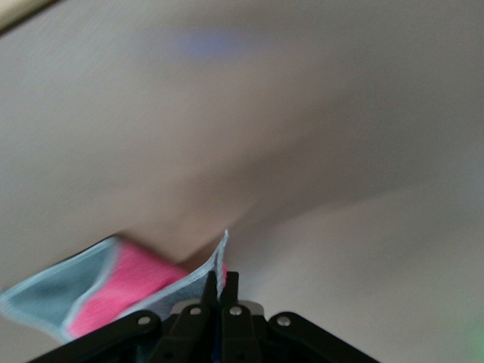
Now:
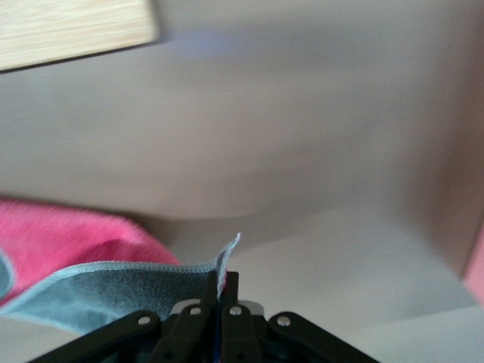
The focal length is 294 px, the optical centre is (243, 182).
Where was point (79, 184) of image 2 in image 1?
[269, 75]
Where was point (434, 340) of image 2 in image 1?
out of view
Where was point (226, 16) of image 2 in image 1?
out of view
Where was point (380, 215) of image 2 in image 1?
out of view
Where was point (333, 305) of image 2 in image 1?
out of view
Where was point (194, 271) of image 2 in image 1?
moved
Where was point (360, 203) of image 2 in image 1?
out of view
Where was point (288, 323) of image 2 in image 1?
on the gripper
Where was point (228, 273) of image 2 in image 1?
on the gripper
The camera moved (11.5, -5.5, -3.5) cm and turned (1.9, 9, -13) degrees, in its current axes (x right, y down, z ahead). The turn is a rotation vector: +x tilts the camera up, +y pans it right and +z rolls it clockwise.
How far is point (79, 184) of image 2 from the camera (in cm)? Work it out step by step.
Match in image 1: (269, 75)
Lens distortion: small
Corrected for the turn = (269, 75) rotated by (-1.9, -9, 13) degrees = (245, 90)
Disparity in x = 245 - 79 = 166 px
Pixels from centre = 245 - 243 = 2 px
Depth = (focal length × move right - pixels from centre × move ahead) / disparity = (294 × 11.5 - 2 × (-3.5)) / 166 = (3381 - (-7)) / 166 = 3388 / 166 = 20.4 cm
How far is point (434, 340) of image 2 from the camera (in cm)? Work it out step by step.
Match in image 1: out of view, so can't triangulate
Depth by eye ≈ 36.2 cm
